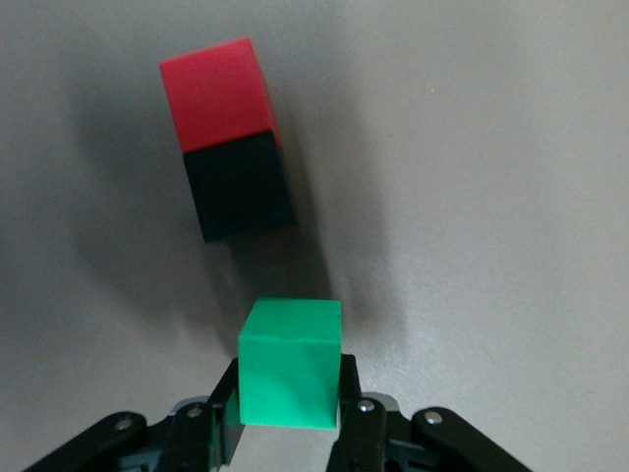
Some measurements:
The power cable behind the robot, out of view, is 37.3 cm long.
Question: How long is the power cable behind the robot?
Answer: The power cable is 37.3 cm long.

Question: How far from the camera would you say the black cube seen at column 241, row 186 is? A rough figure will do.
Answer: roughly 13 cm

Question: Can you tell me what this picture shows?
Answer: A black gripper holds a green cube above a plain grey surface, with a red cube and a black cube touching each other nearby.

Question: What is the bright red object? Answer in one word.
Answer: Cube

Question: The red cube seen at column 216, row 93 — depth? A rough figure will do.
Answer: roughly 13 cm

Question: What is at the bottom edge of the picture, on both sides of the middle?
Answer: Black gripper fingers

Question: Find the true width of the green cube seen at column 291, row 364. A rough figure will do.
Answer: roughly 3 cm

